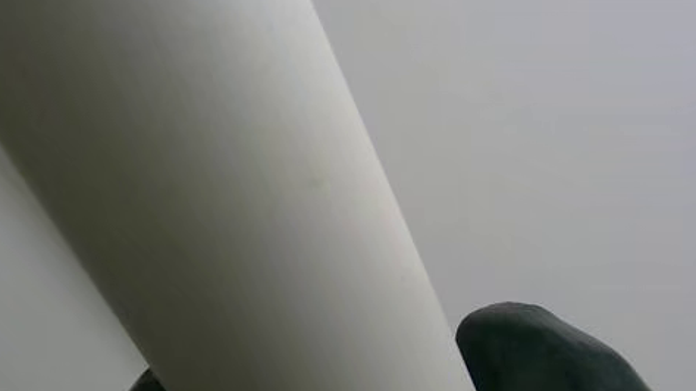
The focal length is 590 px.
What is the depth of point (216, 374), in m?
0.06
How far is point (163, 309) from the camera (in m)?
0.06
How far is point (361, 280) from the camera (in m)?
0.06
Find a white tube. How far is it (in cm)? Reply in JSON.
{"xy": [157, 83], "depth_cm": 5.4}
